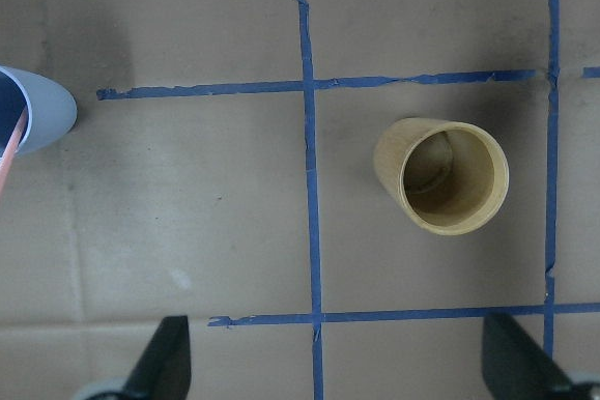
end-effector offset to the tan wooden cylinder cup @ <443, 176> = Right: 128 millimeters, up: 5 millimeters, forward: 306 millimeters.
